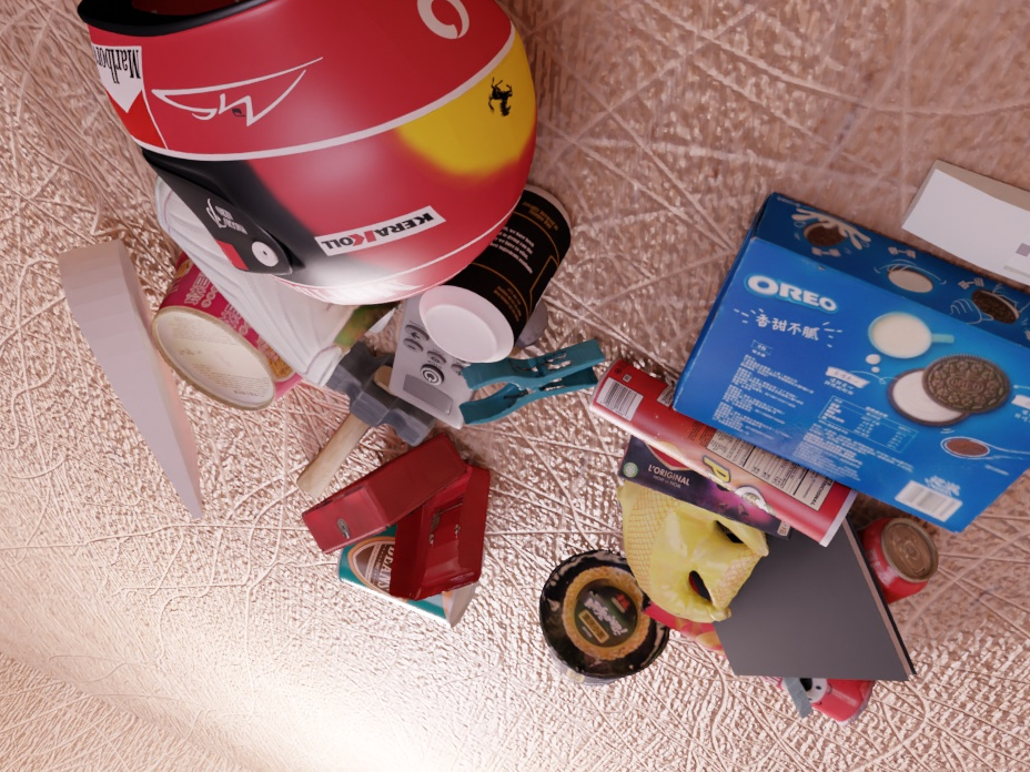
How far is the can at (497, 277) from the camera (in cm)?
73.0
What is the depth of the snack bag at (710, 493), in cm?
85.0
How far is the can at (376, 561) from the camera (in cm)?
118.8
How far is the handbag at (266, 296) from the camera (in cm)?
81.2
